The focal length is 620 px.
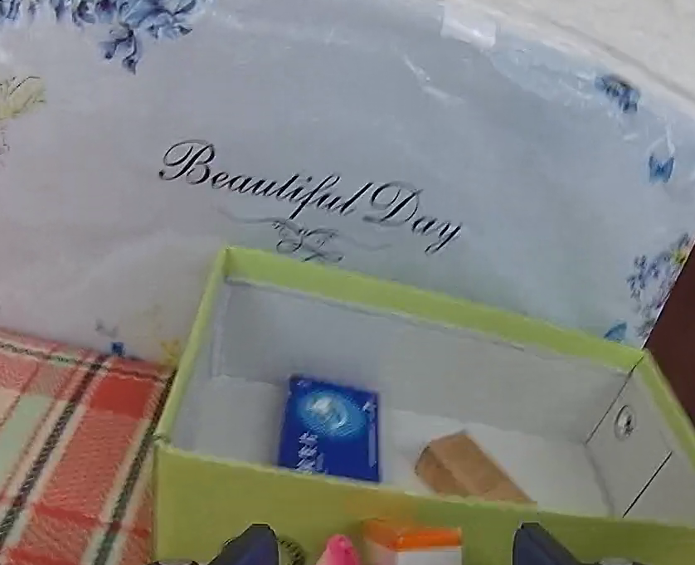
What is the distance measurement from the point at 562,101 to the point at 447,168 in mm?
77

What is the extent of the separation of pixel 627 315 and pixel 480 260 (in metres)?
0.112

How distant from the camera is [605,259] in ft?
1.195

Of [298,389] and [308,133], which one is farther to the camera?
[298,389]

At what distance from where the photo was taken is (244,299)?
356 mm

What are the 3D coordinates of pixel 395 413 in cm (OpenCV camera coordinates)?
(3.0, 8.4, 38.8)

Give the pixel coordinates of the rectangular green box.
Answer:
(446, 421)

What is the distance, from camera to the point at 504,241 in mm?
359

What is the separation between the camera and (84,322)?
15.07 inches

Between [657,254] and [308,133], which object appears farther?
[657,254]

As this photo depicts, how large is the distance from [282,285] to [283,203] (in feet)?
0.154

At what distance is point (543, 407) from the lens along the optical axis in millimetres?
395

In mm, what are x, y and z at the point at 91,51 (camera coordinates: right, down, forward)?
(-140, -131, 303)

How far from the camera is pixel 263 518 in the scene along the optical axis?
0.731 feet

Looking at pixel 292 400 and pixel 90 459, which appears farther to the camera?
pixel 292 400

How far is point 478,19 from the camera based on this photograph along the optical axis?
310 mm

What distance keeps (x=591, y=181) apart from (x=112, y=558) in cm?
32.7

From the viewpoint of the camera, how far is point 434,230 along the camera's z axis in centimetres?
35.5
